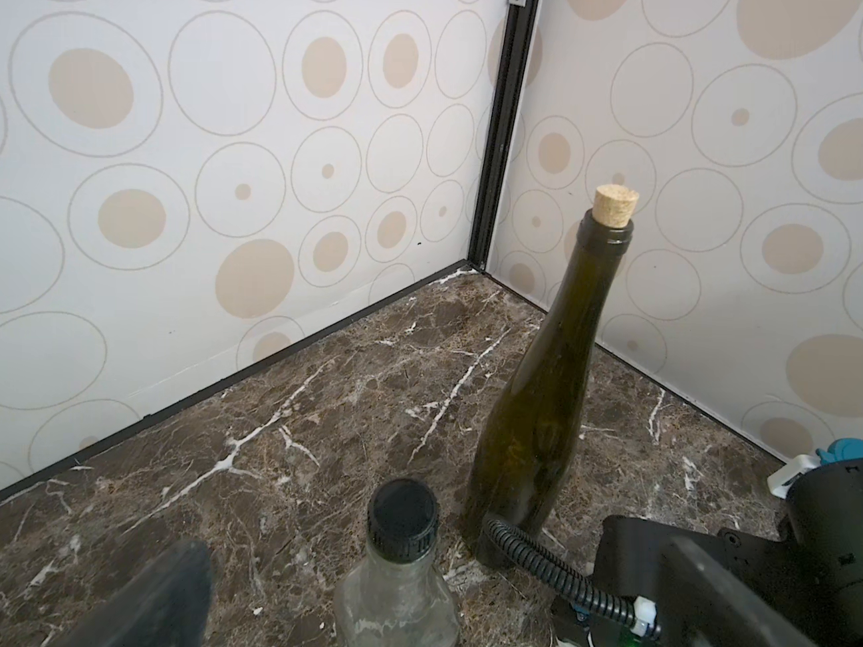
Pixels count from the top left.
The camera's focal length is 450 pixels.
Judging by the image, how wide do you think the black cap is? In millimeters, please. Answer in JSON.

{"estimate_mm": 27}

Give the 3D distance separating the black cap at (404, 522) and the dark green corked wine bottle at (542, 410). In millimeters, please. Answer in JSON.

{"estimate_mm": 167}

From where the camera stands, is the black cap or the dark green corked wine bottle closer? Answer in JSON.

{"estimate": "black cap"}

